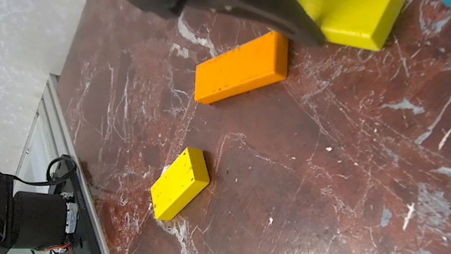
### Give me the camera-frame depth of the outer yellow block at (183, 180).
29 centimeters

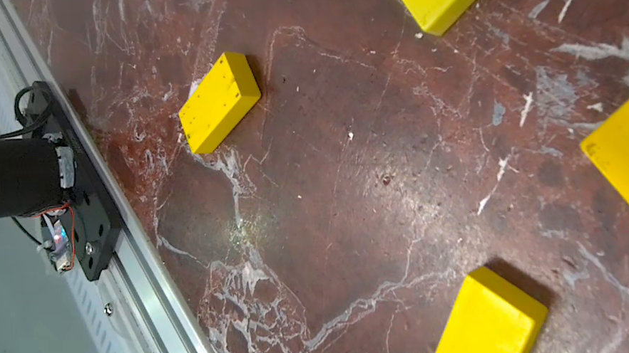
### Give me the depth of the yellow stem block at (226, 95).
28 centimeters

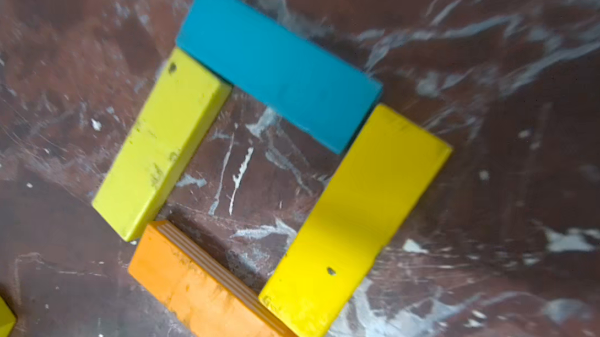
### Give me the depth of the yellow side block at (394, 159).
14 centimeters

